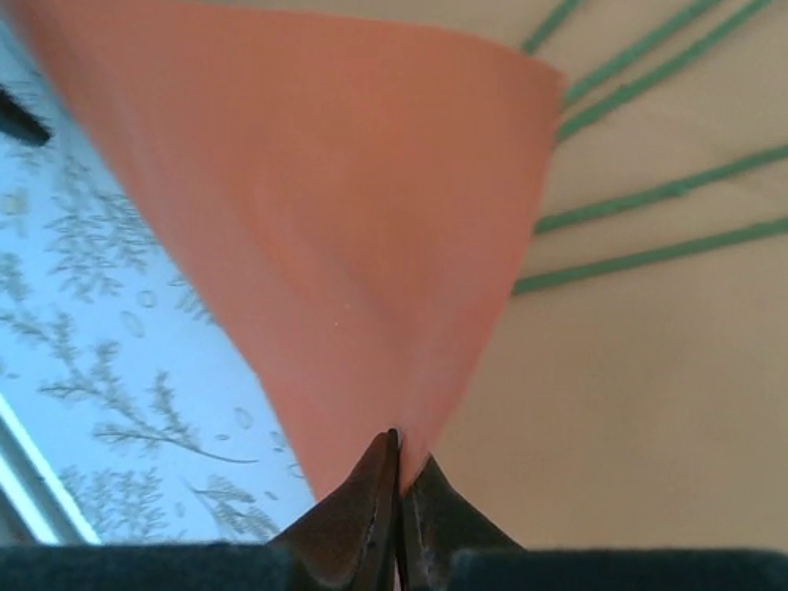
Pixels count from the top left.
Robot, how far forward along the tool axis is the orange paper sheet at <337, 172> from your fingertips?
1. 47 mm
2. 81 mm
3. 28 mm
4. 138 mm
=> 4.
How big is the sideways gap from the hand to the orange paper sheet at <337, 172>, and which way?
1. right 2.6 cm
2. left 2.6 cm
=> 2.
